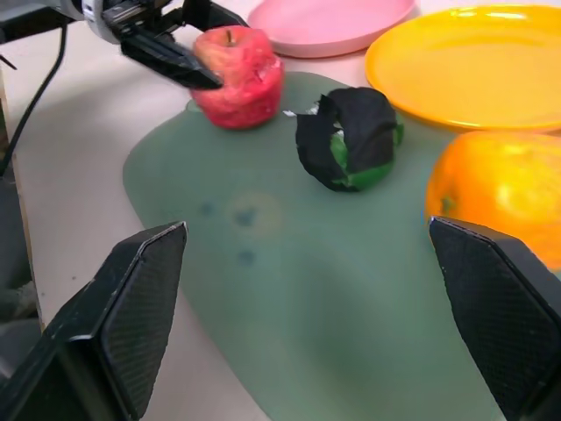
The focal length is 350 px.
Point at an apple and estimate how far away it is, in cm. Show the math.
Position in the image: (238, 53)
Opposite edges: (235, 128), (241, 25)
Apparent span = sqrt((241 - 235)^2 + (128 - 25)^2) = 103 px
Actual span: about 7.9 cm
Distance = focal length * actual span / apparent span = 350 * 7.9 / 103 = 26.8 cm
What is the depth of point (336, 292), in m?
0.180
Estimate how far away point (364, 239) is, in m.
0.198
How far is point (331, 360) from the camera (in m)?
0.159
